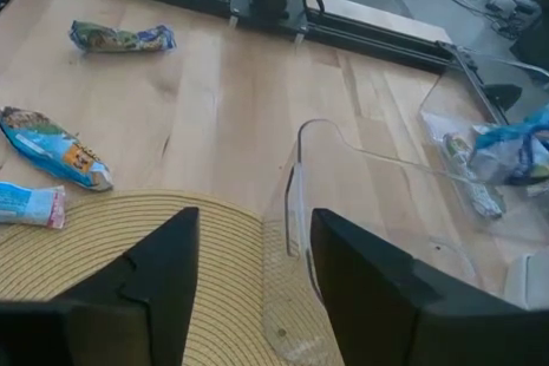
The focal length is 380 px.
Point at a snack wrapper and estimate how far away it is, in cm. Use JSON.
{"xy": [46, 144], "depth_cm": 33.4}
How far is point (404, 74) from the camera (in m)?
0.618
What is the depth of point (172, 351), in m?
0.073
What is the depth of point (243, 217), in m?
0.361
